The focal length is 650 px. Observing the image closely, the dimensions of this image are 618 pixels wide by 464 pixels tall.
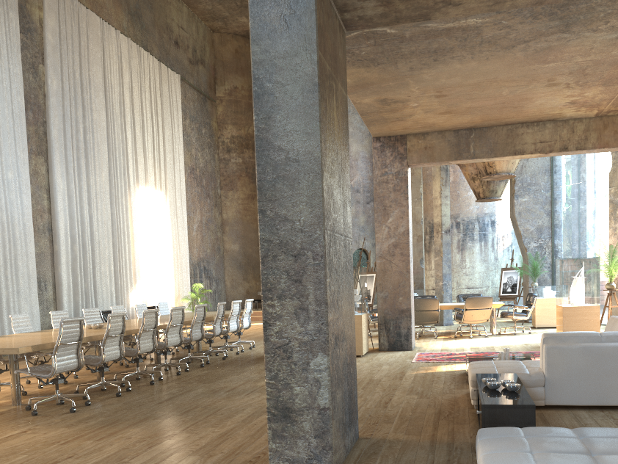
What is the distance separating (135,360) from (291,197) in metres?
5.39

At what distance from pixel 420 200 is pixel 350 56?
11.2 metres

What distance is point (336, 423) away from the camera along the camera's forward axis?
4.26 metres

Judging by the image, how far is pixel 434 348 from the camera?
38.7 feet

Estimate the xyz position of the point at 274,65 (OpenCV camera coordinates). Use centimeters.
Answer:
(-22, -105, 435)

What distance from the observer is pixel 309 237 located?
166 inches

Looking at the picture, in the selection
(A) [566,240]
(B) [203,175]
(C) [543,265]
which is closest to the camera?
(C) [543,265]

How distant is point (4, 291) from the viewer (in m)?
13.5

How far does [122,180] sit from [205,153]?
7271 millimetres

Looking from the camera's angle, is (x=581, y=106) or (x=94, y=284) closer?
(x=581, y=106)

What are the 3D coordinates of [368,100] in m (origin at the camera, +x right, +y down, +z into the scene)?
(0.85, -1.84, 9.63)

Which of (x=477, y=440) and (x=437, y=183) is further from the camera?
(x=437, y=183)

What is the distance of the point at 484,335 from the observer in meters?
14.0

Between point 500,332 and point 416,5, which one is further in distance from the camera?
point 500,332

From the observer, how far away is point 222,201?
89.0ft

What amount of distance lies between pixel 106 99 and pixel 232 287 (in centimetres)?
1060

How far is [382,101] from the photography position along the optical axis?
9.69 meters

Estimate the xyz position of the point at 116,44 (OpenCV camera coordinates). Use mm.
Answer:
(-5471, -5241, 19300)

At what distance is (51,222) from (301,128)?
12.8 meters

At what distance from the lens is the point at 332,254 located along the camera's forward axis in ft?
14.5

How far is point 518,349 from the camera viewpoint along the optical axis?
36.3 ft

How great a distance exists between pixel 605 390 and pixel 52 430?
17.1ft

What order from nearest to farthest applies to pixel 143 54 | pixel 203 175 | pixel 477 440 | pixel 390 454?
pixel 477 440 → pixel 390 454 → pixel 143 54 → pixel 203 175
